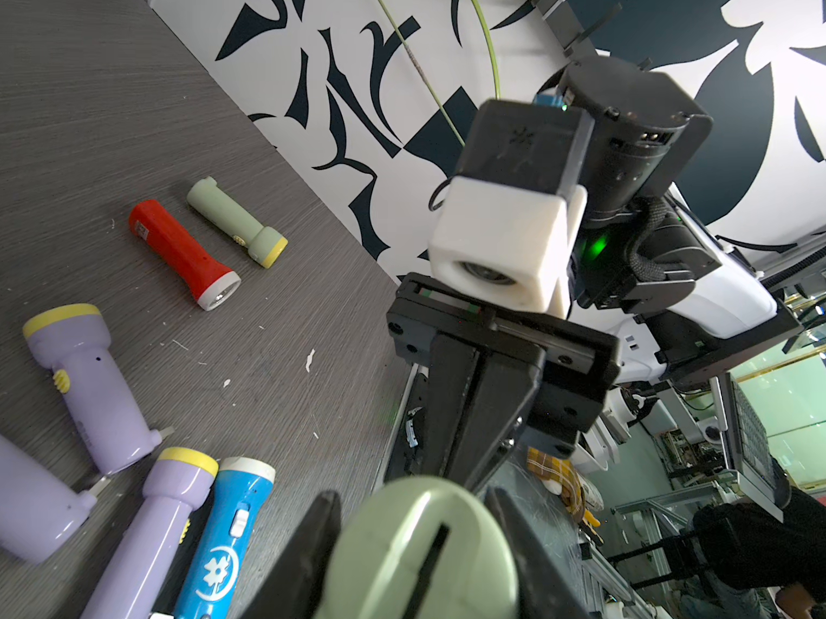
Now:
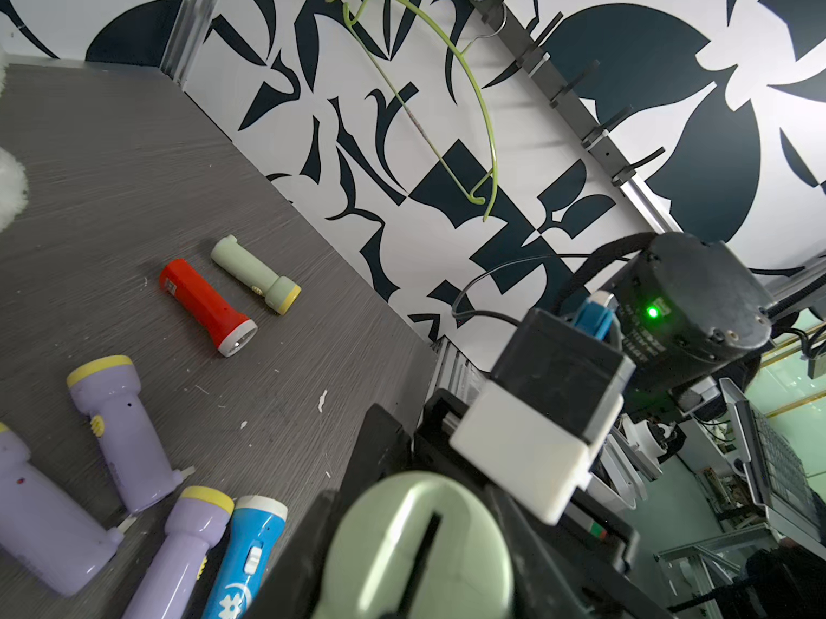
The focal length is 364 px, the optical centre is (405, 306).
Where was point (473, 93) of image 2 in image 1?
[481, 33]
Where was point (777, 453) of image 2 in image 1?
[749, 422]
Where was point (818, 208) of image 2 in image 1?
[819, 182]
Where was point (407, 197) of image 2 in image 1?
[402, 149]
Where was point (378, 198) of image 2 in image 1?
[371, 148]
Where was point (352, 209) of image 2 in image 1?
[342, 158]
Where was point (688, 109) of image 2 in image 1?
[706, 68]
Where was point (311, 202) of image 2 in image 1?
[297, 148]
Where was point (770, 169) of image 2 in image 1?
[779, 138]
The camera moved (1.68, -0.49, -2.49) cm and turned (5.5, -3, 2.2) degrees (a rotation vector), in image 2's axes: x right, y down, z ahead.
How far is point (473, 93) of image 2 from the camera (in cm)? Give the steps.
Match in image 1: (481, 33)
Lens distortion: small, but non-square pixels can throw off triangulation
Depth by eye ≈ 61.2 cm
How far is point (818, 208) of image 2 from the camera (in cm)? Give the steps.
Match in image 1: (819, 182)
Lens distortion: small, but non-square pixels can throw off triangulation
Depth by eye ≈ 55.8 cm
